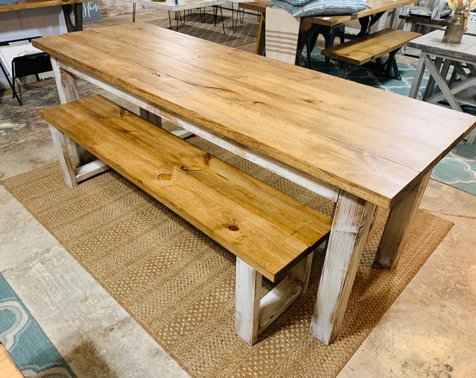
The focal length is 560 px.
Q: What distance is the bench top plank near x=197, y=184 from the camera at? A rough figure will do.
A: Its depth is about 256 cm.
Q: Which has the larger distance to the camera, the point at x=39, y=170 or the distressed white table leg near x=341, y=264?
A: The point at x=39, y=170, it's more distant.
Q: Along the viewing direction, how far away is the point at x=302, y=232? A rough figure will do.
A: Somewhere near 231 cm.
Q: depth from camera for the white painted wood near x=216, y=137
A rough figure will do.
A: Around 246 cm.
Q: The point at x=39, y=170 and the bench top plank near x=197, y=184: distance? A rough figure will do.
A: Roughly 160 cm in a straight line.
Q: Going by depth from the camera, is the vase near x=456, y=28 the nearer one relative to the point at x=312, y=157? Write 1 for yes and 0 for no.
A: 0
